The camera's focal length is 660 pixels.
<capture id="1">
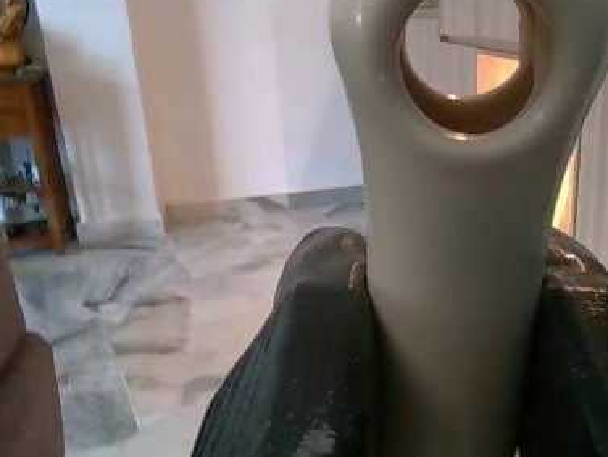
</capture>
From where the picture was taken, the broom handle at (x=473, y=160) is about 6 cm away.
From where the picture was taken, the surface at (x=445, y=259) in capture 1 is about 7 cm away.
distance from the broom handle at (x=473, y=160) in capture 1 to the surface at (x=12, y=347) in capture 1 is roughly 99 cm
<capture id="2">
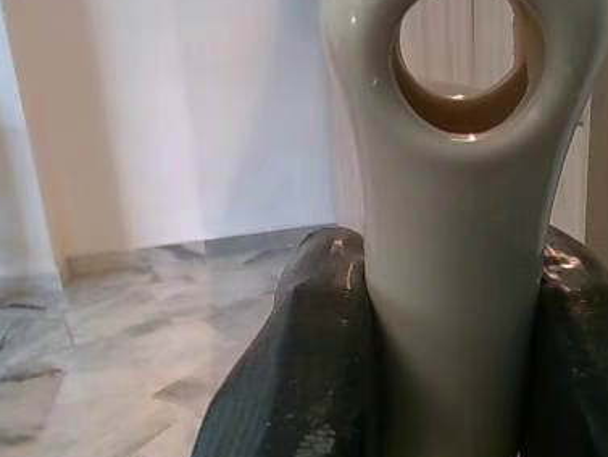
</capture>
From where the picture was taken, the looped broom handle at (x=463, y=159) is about 6 cm away.
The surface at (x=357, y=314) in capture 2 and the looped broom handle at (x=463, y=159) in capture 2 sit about 2 cm from each other.
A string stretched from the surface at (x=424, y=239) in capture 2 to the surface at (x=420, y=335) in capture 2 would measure 1 cm.
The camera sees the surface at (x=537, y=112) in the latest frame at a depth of 6 cm.
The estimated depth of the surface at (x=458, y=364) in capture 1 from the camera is 7 cm.
